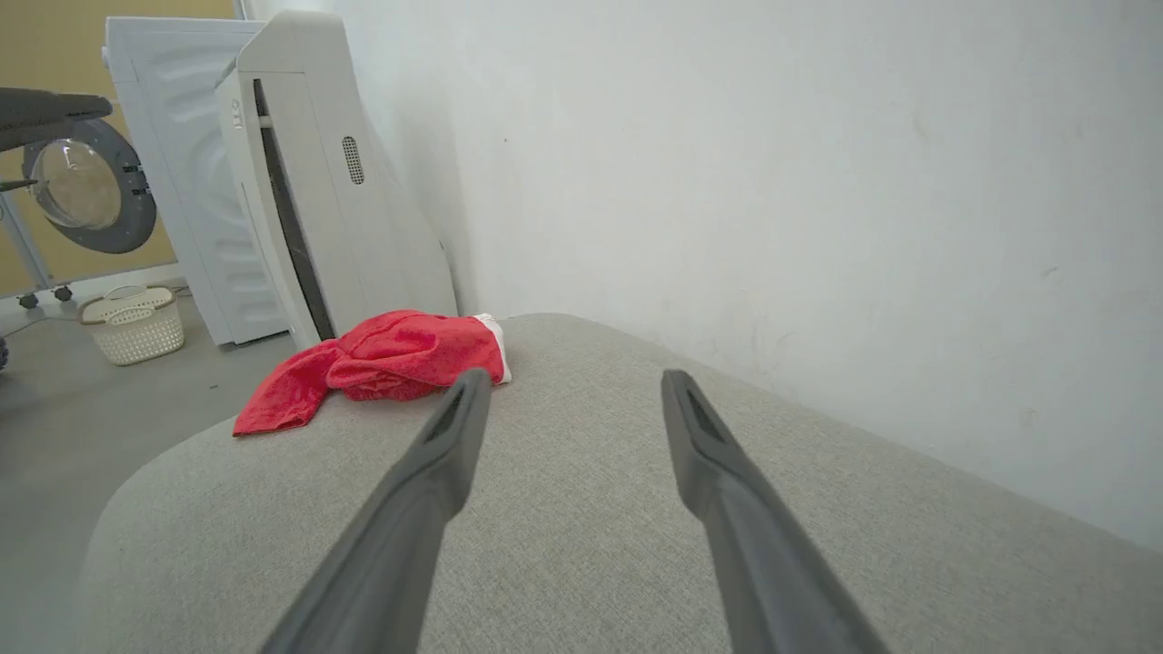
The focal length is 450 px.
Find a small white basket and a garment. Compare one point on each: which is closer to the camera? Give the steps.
Small white basket: pixel (132, 322), depth ≈ 124.4 cm
Garment: pixel (382, 362), depth ≈ 37.1 cm
Depths: 37.1 < 124.4
Closer: garment
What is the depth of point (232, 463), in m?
0.351
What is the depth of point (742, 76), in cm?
47.0
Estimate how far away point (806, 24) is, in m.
0.410
